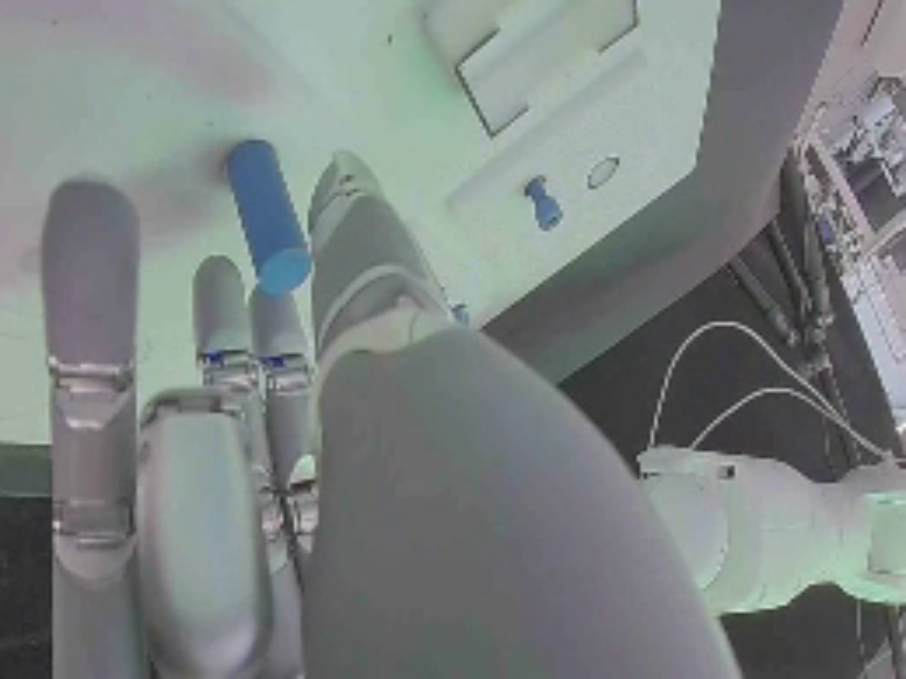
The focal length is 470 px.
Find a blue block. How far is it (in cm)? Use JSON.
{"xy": [274, 239], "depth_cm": 12.8}
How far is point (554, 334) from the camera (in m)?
0.48
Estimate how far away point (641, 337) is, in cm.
68.4
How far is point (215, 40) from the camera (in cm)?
11.1
